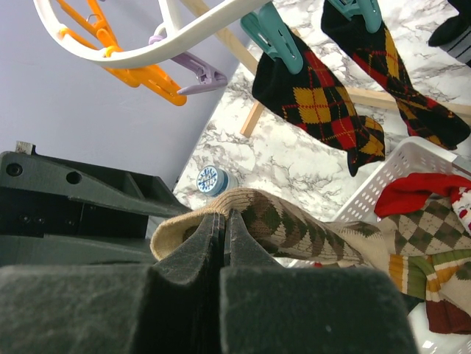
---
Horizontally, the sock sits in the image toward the right.
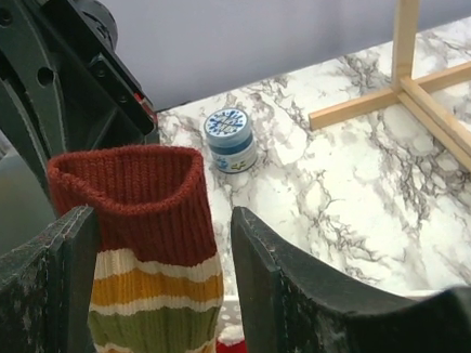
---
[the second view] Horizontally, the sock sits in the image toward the left.
